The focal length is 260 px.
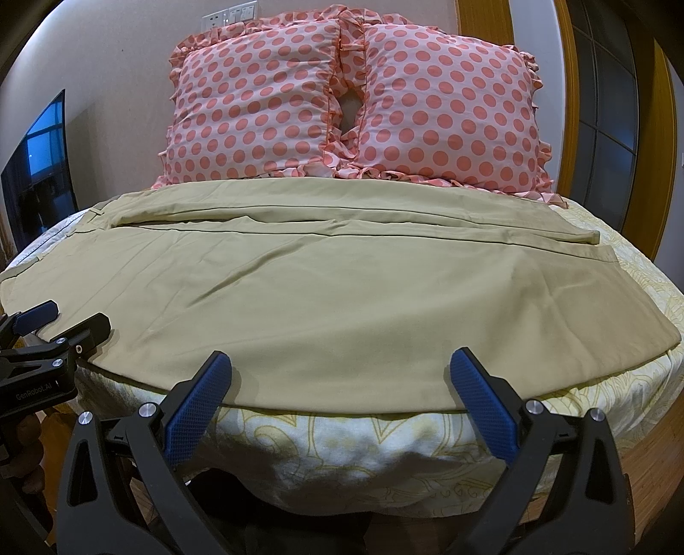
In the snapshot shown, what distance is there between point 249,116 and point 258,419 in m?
0.548

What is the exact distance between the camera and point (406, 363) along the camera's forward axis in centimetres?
11.2

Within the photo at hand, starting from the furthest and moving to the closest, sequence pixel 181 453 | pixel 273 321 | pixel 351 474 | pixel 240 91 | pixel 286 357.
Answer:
pixel 240 91 > pixel 273 321 > pixel 286 357 > pixel 351 474 > pixel 181 453

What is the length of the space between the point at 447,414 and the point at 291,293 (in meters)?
0.113

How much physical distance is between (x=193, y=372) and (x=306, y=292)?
84 mm

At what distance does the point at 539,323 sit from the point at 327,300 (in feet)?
0.433

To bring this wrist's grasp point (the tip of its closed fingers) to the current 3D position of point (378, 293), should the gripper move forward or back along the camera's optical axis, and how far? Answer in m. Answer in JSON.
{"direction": "forward", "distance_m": 0.031}

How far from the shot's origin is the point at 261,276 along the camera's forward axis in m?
0.179

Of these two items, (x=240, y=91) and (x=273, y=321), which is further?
(x=240, y=91)

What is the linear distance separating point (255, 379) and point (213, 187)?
37.1 cm

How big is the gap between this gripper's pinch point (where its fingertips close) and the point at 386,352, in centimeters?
2.4

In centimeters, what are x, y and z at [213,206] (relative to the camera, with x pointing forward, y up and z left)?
(28.1, 8.6, 15.0)

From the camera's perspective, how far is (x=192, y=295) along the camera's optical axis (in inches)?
6.22

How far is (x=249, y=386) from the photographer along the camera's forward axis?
0.345ft

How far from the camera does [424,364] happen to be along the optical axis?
0.361 ft

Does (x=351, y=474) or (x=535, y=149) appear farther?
(x=535, y=149)

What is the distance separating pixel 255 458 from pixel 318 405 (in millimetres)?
38

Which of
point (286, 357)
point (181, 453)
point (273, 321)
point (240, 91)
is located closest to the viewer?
point (181, 453)

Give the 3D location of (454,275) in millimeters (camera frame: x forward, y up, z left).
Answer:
(168, 3, -78)

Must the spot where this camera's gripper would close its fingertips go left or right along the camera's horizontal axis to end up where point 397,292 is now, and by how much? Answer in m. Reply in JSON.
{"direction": "right", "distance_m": 0.034}

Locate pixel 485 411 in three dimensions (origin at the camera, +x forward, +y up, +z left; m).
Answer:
(0.071, -0.045, -0.049)

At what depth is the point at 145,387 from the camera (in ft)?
0.317

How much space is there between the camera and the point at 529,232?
0.236m

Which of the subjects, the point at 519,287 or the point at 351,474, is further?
the point at 519,287

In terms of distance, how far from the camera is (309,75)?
42.1cm

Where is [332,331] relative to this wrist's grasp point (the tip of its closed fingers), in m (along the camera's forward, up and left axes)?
(0.001, 0.010, 0.005)

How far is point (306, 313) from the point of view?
0.146m
